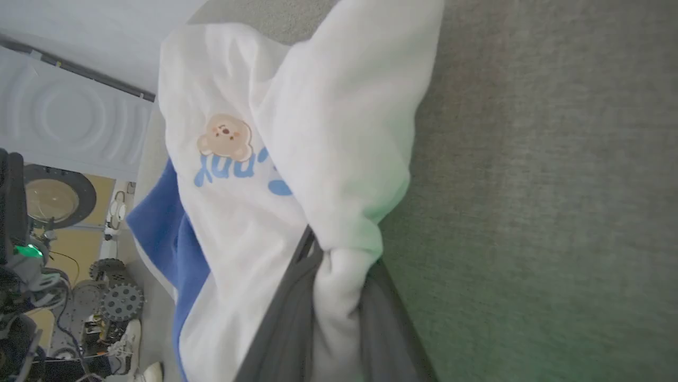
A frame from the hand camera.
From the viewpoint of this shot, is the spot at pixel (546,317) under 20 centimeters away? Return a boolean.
True
